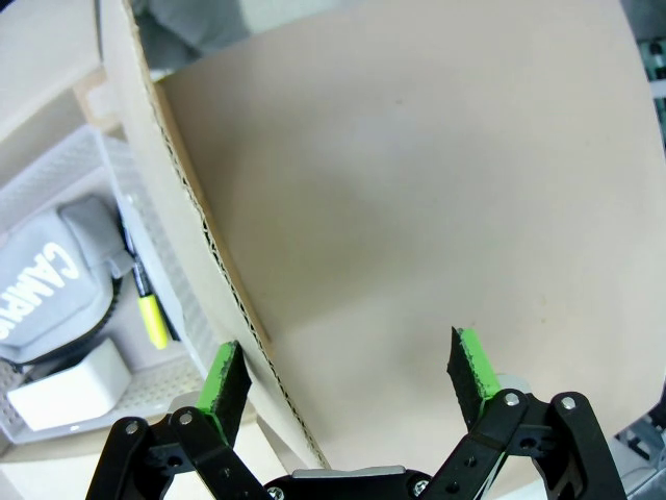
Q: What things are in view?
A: A black gripper with green-edged fingers, cardboard, and a light basket holding a grey pouch, a yellow and black marker, and a white object.
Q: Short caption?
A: Gripper over an empty cardboard surface
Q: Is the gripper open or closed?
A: The gripper is open.
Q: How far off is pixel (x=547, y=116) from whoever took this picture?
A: 11.1 in.
